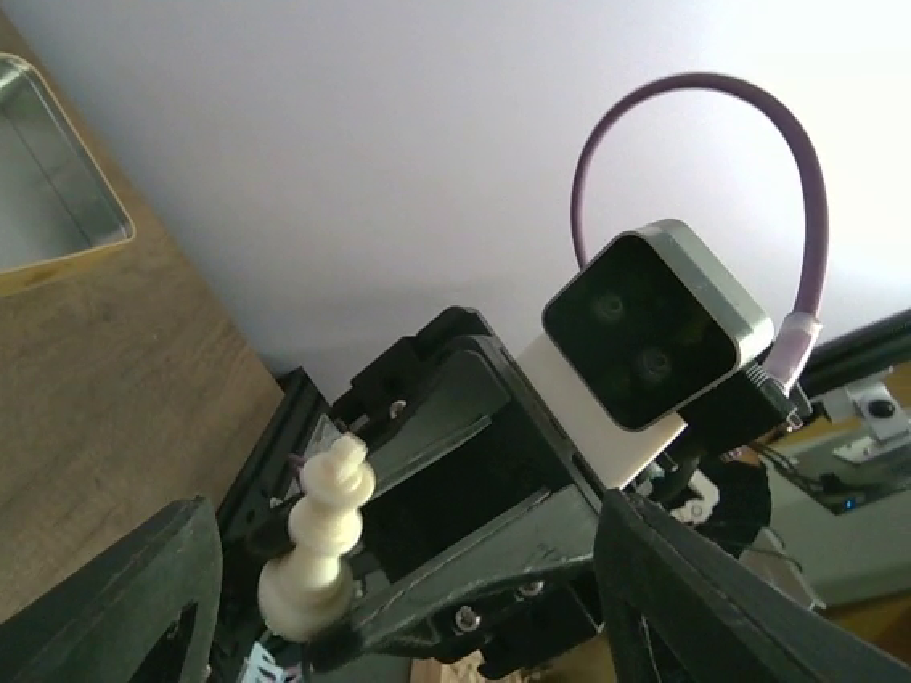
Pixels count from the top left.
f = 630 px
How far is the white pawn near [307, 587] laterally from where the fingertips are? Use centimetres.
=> left 2.0 centimetres
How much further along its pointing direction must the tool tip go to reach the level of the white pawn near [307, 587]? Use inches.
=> 0.6 inches
